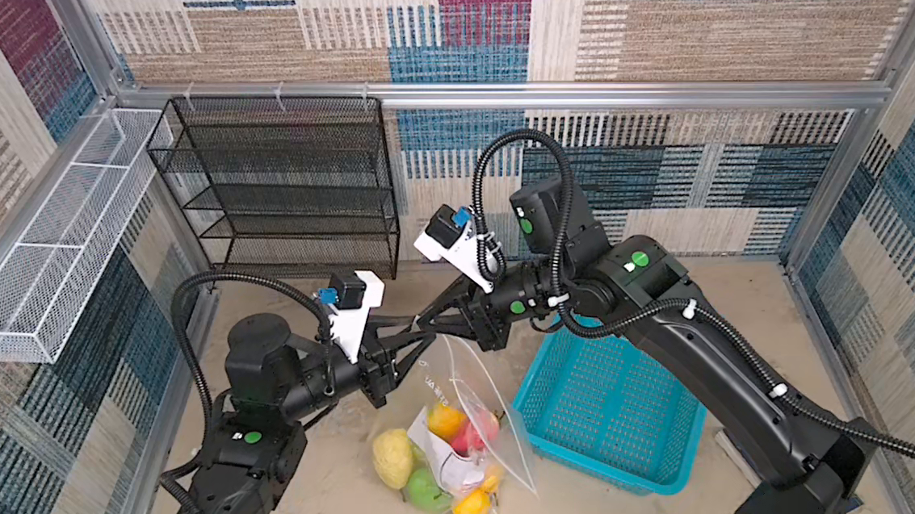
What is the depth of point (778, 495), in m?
0.49
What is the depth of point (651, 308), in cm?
51.6
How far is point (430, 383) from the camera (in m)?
0.74
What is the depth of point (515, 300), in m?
0.62
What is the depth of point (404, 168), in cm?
109.5
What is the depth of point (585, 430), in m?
1.00
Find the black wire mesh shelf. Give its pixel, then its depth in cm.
(256, 178), 110.6 cm
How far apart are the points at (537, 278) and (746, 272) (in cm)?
78.9
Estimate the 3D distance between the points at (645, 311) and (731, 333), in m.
0.08
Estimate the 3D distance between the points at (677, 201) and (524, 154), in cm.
31.5
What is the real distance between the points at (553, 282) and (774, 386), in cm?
20.0
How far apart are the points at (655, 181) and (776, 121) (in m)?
0.22
